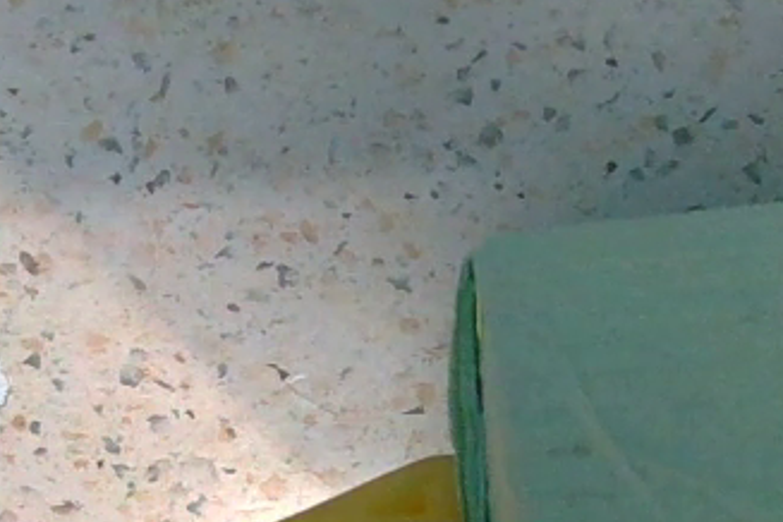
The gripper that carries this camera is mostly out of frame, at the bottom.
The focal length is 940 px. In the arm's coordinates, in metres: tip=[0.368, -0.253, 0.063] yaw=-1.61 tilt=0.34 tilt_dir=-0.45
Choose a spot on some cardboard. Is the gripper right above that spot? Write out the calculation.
Cardboard: pixel (743, 420)
Going straight down, the gripper lands at: (453, 342)
Gap right in the image ~ 0.017 m
Gap up in the image ~ 0.018 m (measured in the arm's xy plane; from this camera angle, the point appears below the landing spot)
Image right, in the arm's axes = (cos(yaw), sin(yaw)) = (cos(-1.61), sin(-1.61)) = (-0.039, -0.999)
Image up, in the arm's axes = (-sin(yaw), cos(yaw)) = (0.999, -0.039)
Move = gap right * image right + gap up * image up = 0.017 * (-0.039, -0.999) + 0.018 * (0.999, -0.039) = (0.017, -0.018) m
Goal = tip + move = (0.368, -0.253) + (0.017, -0.018) = (0.385, -0.271) m
Length of the move = sqrt(0.017**2 + (-0.018)**2) = 0.025 m
Lined up (within 0.02 m)? 0.025 >= 0.02, so no
